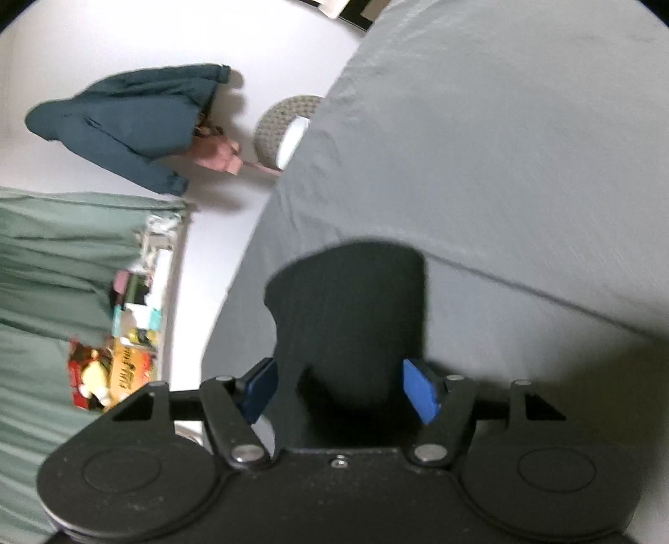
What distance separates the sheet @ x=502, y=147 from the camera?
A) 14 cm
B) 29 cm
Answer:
A
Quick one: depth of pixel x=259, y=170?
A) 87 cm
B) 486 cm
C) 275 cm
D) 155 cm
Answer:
D
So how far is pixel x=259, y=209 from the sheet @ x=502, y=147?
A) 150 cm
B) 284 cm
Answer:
A
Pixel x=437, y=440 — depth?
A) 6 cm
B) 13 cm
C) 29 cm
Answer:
A
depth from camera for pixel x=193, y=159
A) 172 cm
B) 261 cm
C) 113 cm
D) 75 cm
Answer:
C
